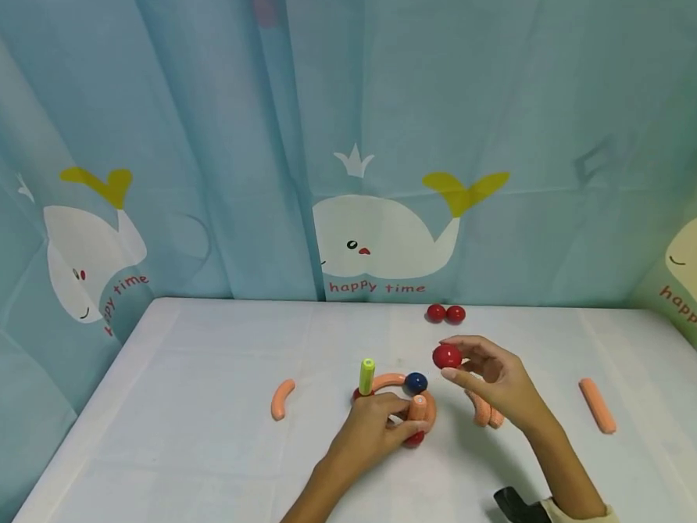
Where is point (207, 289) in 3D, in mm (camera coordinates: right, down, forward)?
(-291, 64, 750)

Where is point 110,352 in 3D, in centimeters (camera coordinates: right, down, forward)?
(-42.0, 17.8, 63.1)

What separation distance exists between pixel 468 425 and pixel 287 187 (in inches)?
18.73

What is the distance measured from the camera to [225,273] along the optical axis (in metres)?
0.707

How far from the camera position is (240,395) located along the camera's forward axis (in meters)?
0.583

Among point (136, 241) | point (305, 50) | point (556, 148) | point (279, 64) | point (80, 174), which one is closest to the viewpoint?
point (305, 50)

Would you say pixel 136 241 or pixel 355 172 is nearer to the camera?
pixel 355 172

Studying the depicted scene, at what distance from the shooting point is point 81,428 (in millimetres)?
529

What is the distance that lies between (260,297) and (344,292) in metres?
0.174

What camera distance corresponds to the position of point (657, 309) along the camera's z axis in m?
0.737

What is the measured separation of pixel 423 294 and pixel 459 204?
0.238 meters

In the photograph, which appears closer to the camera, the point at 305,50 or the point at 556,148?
the point at 305,50

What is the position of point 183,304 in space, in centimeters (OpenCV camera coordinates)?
(-33.8, 9.8, 74.1)

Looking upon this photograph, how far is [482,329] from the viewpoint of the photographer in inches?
28.10

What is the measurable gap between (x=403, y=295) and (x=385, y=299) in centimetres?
3.7

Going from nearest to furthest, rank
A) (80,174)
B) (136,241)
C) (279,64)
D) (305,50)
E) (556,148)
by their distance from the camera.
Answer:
(305,50) → (279,64) → (556,148) → (80,174) → (136,241)

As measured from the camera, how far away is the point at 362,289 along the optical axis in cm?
72.8

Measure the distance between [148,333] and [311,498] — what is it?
0.456 m

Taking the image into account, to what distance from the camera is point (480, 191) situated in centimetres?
54.4

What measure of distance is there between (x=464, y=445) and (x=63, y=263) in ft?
2.095

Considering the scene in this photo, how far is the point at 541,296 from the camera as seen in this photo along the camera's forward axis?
739 millimetres

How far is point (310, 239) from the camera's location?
0.636 metres

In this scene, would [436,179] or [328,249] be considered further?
[328,249]
